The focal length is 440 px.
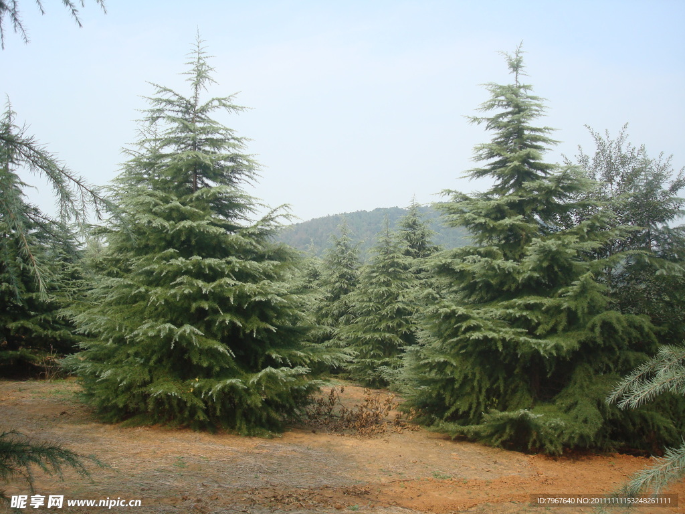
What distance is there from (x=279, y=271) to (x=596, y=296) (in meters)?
5.73

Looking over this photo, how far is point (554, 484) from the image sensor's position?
6.21m

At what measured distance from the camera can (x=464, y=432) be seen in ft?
27.3

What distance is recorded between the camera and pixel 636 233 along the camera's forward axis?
902 centimetres

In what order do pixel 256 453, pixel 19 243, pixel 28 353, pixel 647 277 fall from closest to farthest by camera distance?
pixel 19 243 → pixel 256 453 → pixel 647 277 → pixel 28 353

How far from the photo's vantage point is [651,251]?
8.72 m

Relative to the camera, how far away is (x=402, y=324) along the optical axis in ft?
53.2

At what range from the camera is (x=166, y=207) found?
8062mm

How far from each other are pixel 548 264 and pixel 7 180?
317 inches

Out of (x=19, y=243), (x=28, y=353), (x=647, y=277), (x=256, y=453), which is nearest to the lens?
(x=19, y=243)

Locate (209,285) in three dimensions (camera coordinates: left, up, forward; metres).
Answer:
(2.29, -0.49, 7.50)

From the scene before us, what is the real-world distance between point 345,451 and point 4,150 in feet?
21.7

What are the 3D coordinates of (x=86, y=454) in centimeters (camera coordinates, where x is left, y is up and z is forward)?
(345, -265, 588)

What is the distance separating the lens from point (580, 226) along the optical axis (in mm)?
8422

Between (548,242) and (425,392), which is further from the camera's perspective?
(425,392)

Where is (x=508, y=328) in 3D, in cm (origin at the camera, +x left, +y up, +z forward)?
(-299, -128, 785)

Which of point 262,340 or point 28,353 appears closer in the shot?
point 262,340

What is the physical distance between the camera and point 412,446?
8.27 meters

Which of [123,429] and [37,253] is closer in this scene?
[37,253]

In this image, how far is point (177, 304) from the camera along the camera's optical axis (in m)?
7.72

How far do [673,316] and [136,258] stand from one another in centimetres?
984

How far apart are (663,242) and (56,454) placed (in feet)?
33.7

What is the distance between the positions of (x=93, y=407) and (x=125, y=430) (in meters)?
2.15
